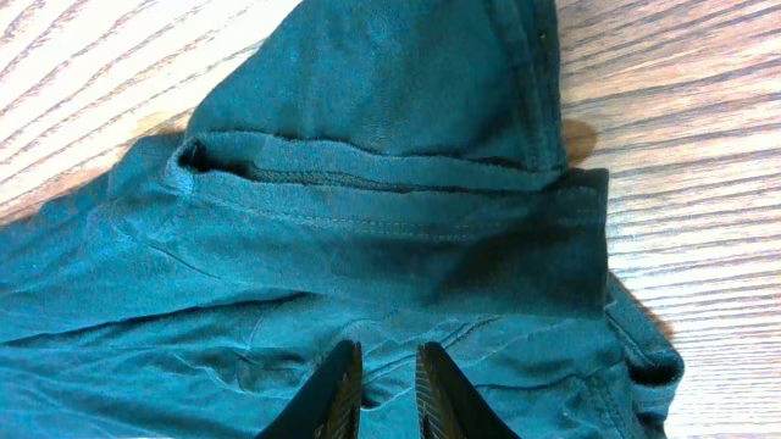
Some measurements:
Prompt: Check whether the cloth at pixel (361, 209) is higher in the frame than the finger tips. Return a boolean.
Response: true

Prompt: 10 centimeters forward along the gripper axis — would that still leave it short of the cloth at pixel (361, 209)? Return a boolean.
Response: false

